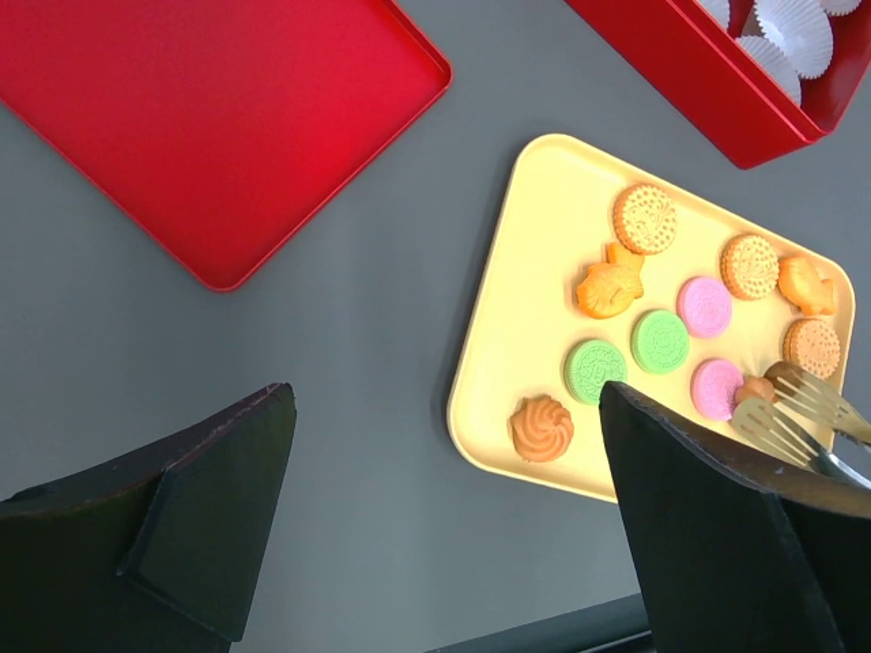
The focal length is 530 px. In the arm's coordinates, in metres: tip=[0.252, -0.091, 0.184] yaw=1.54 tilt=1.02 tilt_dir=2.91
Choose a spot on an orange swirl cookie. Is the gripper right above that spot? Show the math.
Orange swirl cookie: pixel (542, 429)
Spot straight below the gripper: (357, 391)
Gap right in the picture ~ 0.113 m
Gap up in the picture ~ -0.024 m
Picture right, in the arm's axes = (cos(yaw), sin(yaw)) = (cos(1.54), sin(1.54)) = (0.031, 1.000)
Picture up, in the arm's axes = (-sin(yaw), cos(yaw)) = (-1.000, 0.031)
Move = gap right * picture right + gap up * picture up = 0.113 * (0.031, 1.000) + (-0.024) * (-1.000, 0.031) = (0.028, 0.112) m
Goal = tip + move = (0.252, -0.091) + (0.028, 0.112) = (0.280, 0.021) m
Length of the move = sqrt(0.028**2 + 0.112**2) = 0.115 m
Lined up (within 0.02 m)? 0.115 >= 0.02, so no
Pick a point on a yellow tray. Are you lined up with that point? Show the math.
Yellow tray: pixel (554, 230)
Spot straight below the gripper: (357, 391)
Gap right in the picture ~ 0.127 m
Gap up in the picture ~ 0.106 m
Picture right, in the arm's axes = (cos(yaw), sin(yaw)) = (cos(1.54), sin(1.54)) = (0.031, 1.000)
Picture up, in the arm's axes = (-sin(yaw), cos(yaw)) = (-1.000, 0.031)
Move = gap right * picture right + gap up * picture up = 0.127 * (0.031, 1.000) + 0.106 * (-1.000, 0.031) = (-0.102, 0.130) m
Goal = tip + move = (0.252, -0.091) + (-0.102, 0.130) = (0.150, 0.039) m
Length of the move = sqrt((-0.102)**2 + 0.130**2) = 0.165 m
Lined up (within 0.02 m)? 0.165 >= 0.02, so no
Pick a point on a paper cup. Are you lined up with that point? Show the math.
Paper cup: pixel (796, 26)
Spot straight below the gripper: (357, 391)
Gap right in the picture ~ 0.325 m
Gap up in the picture ~ 0.278 m
Picture right, in the arm's axes = (cos(yaw), sin(yaw)) = (cos(1.54), sin(1.54)) = (0.031, 1.000)
Picture up, in the arm's axes = (-sin(yaw), cos(yaw)) = (-1.000, 0.031)
Move = gap right * picture right + gap up * picture up = 0.325 * (0.031, 1.000) + 0.278 * (-1.000, 0.031) = (-0.268, 0.334) m
Goal = tip + move = (0.252, -0.091) + (-0.268, 0.334) = (-0.016, 0.243) m
Length of the move = sqrt((-0.268)**2 + 0.334**2) = 0.428 m
Lined up (within 0.02 m)? 0.428 >= 0.02, so no
